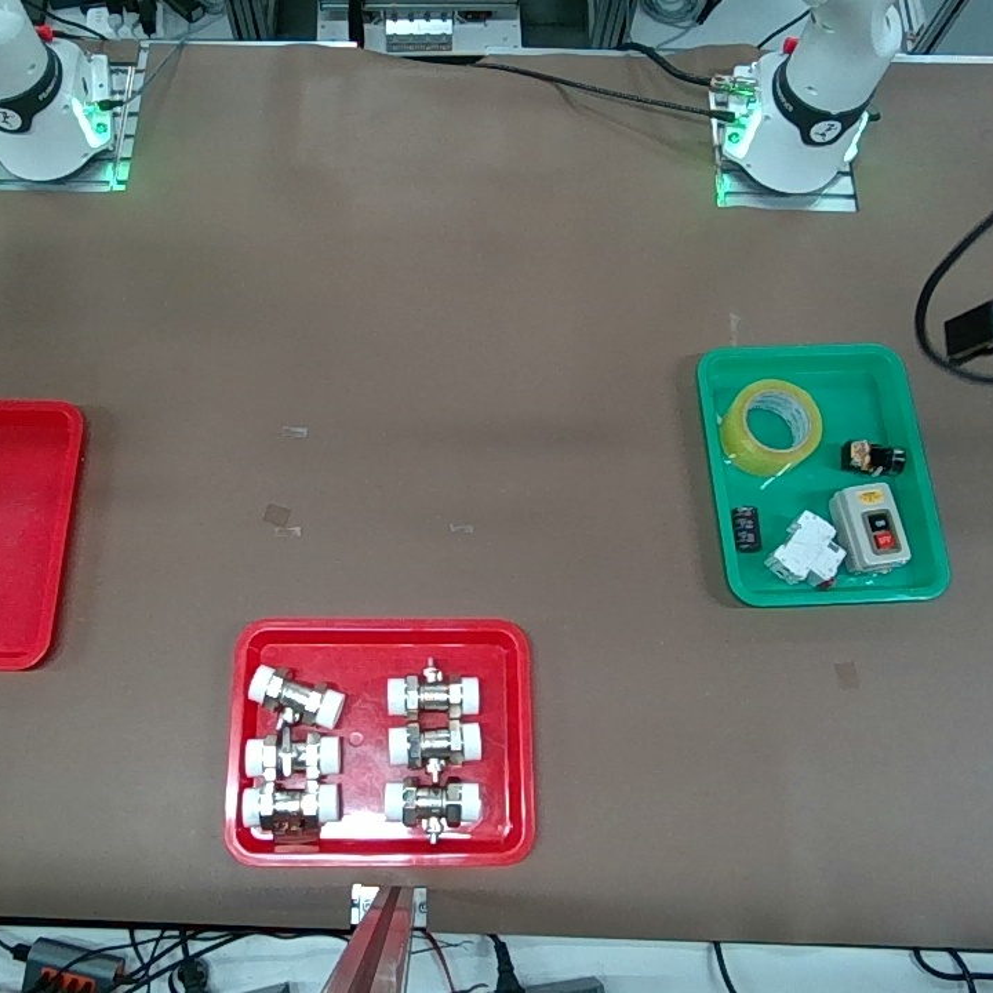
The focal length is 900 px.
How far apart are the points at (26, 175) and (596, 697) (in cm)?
104.9
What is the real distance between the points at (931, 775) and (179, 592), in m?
0.89
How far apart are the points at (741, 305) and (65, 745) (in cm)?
100.8
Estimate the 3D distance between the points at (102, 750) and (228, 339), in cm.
53.5
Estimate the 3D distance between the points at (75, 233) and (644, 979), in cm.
116.4
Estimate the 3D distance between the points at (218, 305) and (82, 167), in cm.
31.4
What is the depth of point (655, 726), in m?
1.03
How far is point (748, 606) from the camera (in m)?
1.06
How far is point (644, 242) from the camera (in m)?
1.24
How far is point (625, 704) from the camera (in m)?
1.04
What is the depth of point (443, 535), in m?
1.10
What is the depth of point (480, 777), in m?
1.00
